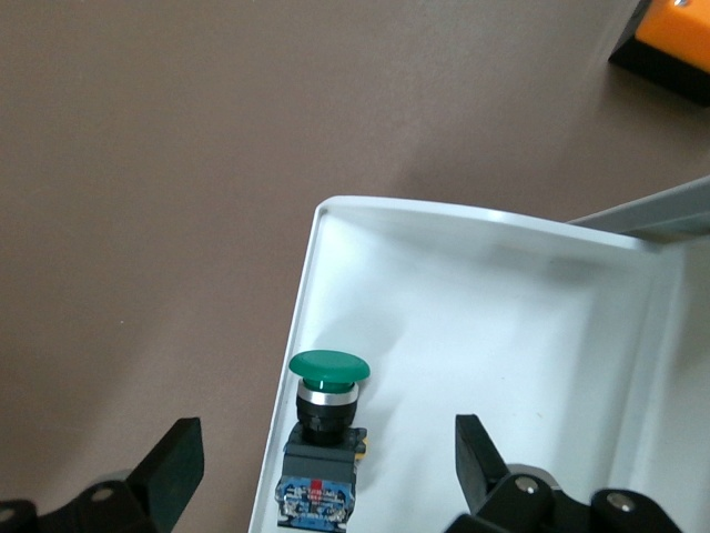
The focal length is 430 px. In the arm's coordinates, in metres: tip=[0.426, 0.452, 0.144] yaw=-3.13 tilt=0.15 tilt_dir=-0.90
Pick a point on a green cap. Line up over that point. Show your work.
Green cap: pixel (328, 371)
Going straight down, the gripper lands at: (338, 402)
Error right in the picture ≈ -0.004 m
Error up in the picture ≈ 0.013 m
Picture right, in the arm's axes = (cos(yaw), sin(yaw)) = (cos(-3.13), sin(-3.13)) = (-1.000, -0.012)
Picture up, in the arm's axes = (-sin(yaw), cos(yaw)) = (0.012, -1.000)
Move = error right × picture right + error up × picture up = -0.004 × (-1.000, -0.012) + 0.013 × (0.012, -1.000) = (0.004, -0.013) m
Goal = tip + move = (0.426, 0.452) + (0.004, -0.013) = (0.430, 0.439) m
Distance to move = √(0.004² + (-0.013)²) = 0.014 m
Lined up already (within 0.02 m)? 0.014 < 0.02, so yes
